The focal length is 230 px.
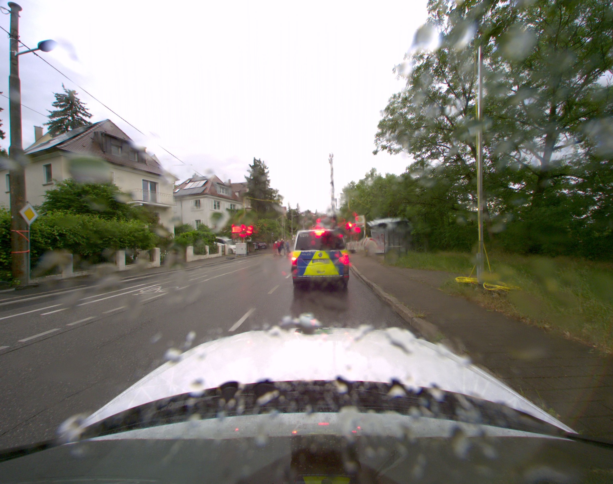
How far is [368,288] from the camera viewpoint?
297 inches

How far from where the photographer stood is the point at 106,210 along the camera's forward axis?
45.9 ft

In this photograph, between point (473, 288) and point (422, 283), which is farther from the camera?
point (422, 283)

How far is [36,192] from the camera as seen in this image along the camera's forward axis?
1767 cm

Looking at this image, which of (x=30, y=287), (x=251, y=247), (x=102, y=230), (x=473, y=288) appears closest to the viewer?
(x=473, y=288)

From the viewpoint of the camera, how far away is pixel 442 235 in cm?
1585

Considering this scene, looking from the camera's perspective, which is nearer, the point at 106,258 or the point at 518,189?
the point at 106,258

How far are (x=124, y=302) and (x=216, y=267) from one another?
8.27 metres

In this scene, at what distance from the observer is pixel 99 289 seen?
24.7ft

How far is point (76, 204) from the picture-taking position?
13.2m

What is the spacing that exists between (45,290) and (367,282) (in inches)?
410

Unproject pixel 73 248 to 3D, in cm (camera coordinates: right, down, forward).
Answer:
(-1002, 33, 969)

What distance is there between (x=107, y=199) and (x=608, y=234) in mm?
26894

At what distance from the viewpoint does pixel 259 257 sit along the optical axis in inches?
880

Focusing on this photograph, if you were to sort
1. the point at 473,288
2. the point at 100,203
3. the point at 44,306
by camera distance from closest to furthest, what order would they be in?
the point at 473,288 → the point at 44,306 → the point at 100,203

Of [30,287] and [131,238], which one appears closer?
[30,287]

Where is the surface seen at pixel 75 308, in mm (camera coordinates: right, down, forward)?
(-5484, 1572, 5340)

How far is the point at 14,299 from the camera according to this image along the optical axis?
20.0 ft

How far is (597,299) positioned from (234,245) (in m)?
27.1

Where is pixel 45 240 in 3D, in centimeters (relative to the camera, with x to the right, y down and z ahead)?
(-990, 0, 856)

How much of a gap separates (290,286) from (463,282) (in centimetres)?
459

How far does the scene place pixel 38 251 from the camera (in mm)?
8347

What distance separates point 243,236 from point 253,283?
1619cm
